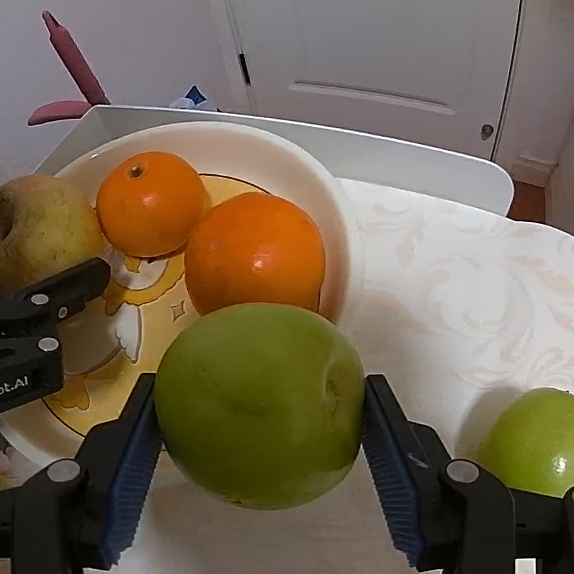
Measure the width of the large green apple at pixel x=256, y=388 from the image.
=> 5.0 centimetres wide.
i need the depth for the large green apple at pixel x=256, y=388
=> About 9.2 centimetres from the camera.
